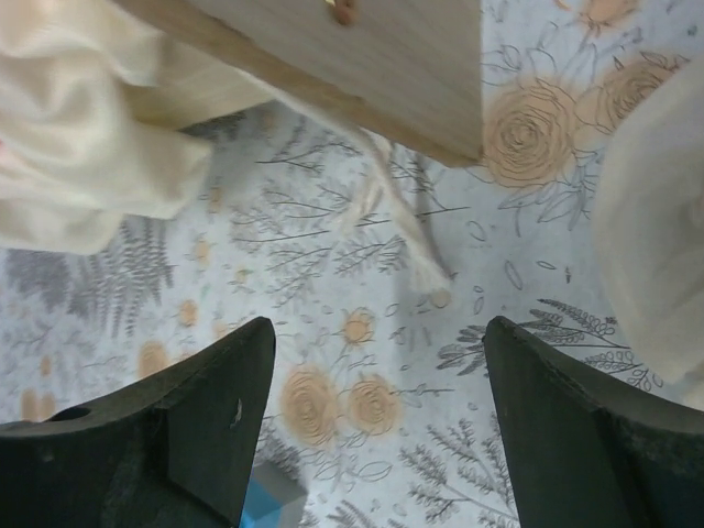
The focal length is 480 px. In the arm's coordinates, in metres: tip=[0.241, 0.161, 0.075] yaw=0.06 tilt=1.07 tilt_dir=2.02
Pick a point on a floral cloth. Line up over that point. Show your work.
Floral cloth: at (67, 325)
Where the gripper would land: (469, 320)
Offset right in the picture ≈ -0.371 m
Offset up in the picture ≈ -0.010 m
Picture right, in the arm's axes = (cos(yaw), sin(yaw)) = (cos(0.06), sin(0.06)) = (0.998, 0.060)
Picture up, in the arm's axes = (-sin(yaw), cos(yaw)) = (-0.060, 0.998)
Move = offset right × picture right + offset up × picture up = -0.371 × (0.998, 0.060) + (-0.010) × (-0.060, 0.998) = (-0.370, -0.032) m
New position = tip + move = (0.241, 0.161) + (-0.370, -0.032) = (-0.129, 0.129) m
Distance to move = √((-0.370)² + (-0.032)²) = 0.371 m
Already lined up (within 0.02 m)? 0.371 ≥ 0.02, so no
